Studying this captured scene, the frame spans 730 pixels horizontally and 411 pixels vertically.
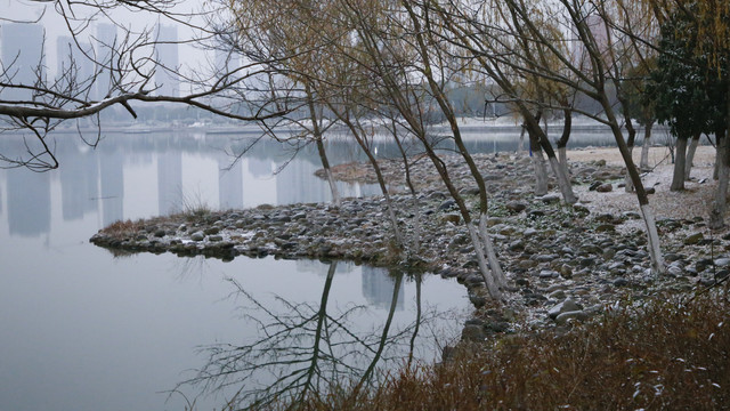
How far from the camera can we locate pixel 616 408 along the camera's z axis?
3.80 meters

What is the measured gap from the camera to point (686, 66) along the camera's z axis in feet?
35.7

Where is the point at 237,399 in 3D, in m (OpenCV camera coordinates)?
(-1.27, 1.93, 7.34)

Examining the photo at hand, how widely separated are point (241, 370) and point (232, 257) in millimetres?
5793

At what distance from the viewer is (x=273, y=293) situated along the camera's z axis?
37.3ft

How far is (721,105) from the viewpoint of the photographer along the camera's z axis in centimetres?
1091

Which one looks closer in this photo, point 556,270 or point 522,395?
point 522,395

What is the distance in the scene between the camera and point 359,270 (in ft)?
40.7

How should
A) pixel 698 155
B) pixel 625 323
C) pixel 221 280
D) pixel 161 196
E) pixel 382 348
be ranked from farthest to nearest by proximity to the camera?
1. pixel 161 196
2. pixel 698 155
3. pixel 221 280
4. pixel 382 348
5. pixel 625 323

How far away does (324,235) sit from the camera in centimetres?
1448

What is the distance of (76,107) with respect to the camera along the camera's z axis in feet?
15.0

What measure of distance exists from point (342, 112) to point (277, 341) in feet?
15.0

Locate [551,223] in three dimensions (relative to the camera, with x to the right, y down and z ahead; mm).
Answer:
(3210, 304, 12617)

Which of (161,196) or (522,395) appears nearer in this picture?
(522,395)

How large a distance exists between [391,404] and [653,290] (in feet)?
14.4

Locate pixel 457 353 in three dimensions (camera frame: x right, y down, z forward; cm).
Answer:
(83, 132, 655)

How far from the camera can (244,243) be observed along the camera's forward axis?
47.1 ft

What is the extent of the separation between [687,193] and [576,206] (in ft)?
6.46

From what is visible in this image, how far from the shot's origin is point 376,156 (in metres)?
33.9

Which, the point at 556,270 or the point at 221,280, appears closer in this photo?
the point at 556,270

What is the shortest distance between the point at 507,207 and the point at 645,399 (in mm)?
10771

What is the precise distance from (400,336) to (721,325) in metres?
5.01

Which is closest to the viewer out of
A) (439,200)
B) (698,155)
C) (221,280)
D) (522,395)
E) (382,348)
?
(522,395)
